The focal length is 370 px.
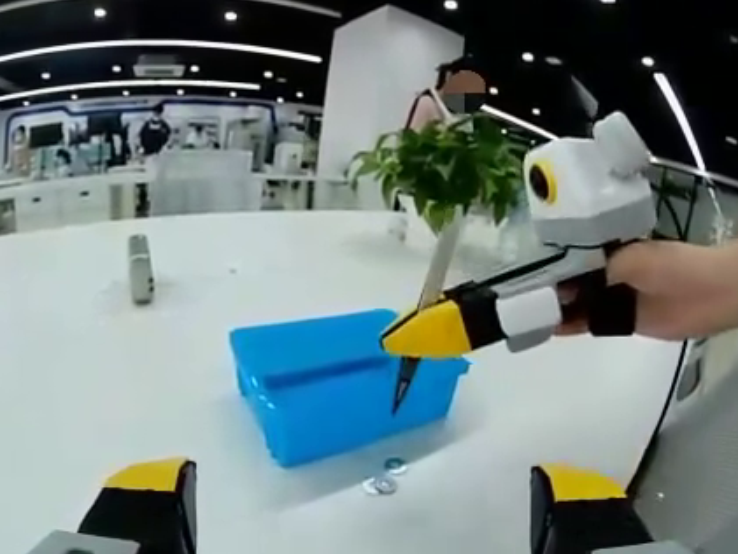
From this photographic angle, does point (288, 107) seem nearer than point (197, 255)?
No

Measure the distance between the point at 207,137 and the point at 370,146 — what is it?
2.823 meters

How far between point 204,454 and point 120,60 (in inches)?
218.13

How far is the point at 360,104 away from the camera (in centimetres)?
295.5

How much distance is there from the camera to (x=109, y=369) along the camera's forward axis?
0.286 m

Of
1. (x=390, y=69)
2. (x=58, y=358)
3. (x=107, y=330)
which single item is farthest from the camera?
(x=390, y=69)

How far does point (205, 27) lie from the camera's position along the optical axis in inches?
131.66

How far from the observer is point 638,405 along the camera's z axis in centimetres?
32.1

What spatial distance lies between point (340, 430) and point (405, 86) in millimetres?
3153

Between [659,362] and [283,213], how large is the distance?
1.074 metres

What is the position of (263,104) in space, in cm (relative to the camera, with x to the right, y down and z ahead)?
(-143.5, -238.0, 454.0)

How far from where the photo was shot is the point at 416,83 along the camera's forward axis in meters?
2.882

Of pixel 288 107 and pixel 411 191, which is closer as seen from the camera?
pixel 411 191

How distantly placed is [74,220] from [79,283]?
2.101 meters

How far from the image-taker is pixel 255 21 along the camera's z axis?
3.367m

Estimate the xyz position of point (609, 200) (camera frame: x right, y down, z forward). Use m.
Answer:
(0.130, -0.042, 0.168)

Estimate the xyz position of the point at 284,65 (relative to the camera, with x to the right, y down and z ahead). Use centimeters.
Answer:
(-113.0, -287.1, 433.3)

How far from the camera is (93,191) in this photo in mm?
1915

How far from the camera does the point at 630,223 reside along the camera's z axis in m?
0.168

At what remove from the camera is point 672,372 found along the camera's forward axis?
0.395 meters

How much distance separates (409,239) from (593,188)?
2.389 feet

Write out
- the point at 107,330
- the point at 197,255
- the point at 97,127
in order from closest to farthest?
the point at 107,330
the point at 197,255
the point at 97,127

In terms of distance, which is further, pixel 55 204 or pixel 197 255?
pixel 55 204
